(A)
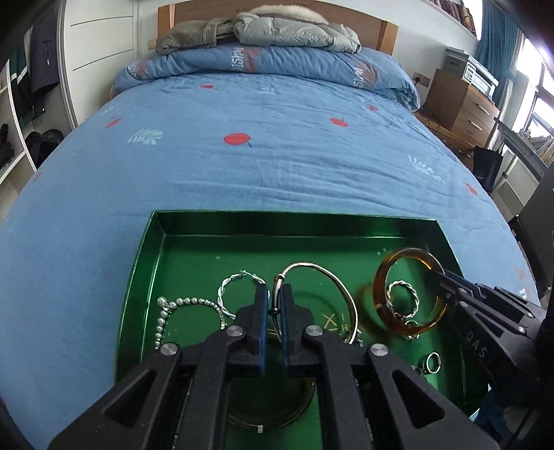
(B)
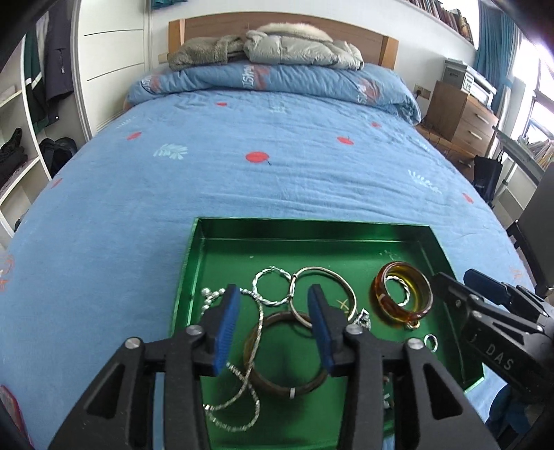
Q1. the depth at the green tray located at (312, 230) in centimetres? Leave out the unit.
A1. 23.2

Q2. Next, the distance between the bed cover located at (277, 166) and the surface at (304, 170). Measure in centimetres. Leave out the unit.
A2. 4.7

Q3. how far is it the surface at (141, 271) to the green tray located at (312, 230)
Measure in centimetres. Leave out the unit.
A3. 19.5

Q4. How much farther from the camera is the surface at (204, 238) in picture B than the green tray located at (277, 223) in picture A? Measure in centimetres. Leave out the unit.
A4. 4.4

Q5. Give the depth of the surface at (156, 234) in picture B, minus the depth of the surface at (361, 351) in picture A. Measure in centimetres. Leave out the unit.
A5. 16.9

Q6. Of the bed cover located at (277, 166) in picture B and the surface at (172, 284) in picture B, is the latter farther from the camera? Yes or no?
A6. No.

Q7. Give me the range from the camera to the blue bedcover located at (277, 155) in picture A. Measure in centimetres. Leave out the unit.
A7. 29.0

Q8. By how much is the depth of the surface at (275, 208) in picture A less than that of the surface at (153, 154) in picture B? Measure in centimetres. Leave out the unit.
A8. 14.3

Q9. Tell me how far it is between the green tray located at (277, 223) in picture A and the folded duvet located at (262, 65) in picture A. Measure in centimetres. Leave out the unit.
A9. 85.7

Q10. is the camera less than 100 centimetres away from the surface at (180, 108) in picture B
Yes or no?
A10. Yes.

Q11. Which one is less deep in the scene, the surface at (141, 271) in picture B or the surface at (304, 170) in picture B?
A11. surface at (141, 271) in picture B

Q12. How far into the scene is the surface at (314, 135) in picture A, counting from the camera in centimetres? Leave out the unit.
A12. 35.1

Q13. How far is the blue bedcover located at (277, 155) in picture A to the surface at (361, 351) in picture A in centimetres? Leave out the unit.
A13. 27.5

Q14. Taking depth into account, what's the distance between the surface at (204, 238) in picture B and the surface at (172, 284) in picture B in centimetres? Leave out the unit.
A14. 6.4

